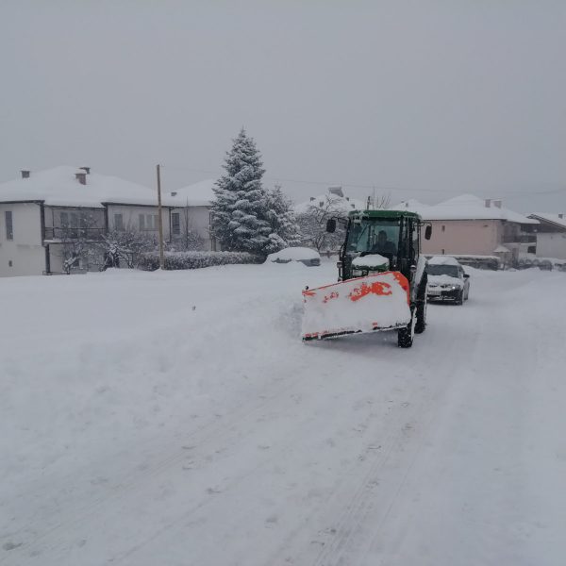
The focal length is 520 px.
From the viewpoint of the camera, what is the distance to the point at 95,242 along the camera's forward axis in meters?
35.3

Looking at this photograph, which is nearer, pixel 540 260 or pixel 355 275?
pixel 355 275

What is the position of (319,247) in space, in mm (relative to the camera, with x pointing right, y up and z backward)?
(3168, 3085, -45531)

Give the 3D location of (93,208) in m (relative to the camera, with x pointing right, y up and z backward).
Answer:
(-13.77, 5.39, -38.00)

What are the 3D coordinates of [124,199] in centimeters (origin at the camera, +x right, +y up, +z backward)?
(-1196, 628, -3928)

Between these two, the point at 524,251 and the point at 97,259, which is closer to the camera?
the point at 97,259

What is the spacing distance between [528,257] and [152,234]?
148ft

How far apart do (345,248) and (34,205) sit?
1203 inches

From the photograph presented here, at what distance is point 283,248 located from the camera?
36.2 m

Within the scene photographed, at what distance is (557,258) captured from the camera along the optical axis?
65.0 m

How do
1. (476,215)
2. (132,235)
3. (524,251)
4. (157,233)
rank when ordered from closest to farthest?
(132,235), (157,233), (476,215), (524,251)

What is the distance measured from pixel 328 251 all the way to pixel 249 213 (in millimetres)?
12109

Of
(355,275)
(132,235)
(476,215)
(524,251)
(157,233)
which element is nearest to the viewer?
(355,275)

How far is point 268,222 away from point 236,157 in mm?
4875

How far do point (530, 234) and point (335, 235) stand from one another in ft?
109

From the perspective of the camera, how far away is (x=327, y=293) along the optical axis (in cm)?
1023

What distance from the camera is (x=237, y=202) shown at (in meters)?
34.7

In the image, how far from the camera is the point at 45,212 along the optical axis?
35.7 meters

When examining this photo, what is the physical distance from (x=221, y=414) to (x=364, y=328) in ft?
14.2

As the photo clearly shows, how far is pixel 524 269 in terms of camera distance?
53406 mm

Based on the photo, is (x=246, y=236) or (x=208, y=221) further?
(x=208, y=221)

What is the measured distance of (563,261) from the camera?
59375 millimetres

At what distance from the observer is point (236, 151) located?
116 feet
